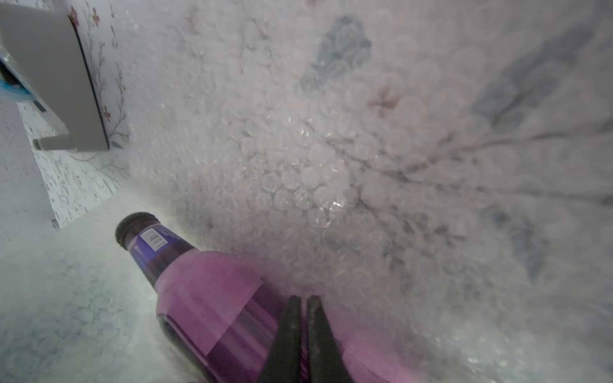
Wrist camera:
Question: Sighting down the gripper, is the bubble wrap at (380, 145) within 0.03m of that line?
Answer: no

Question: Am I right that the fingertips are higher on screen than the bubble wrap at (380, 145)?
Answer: no

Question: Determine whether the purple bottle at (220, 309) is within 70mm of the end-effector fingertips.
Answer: yes

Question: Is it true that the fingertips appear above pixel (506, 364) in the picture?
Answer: yes

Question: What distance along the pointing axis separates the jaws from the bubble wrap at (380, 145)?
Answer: ~2.1cm

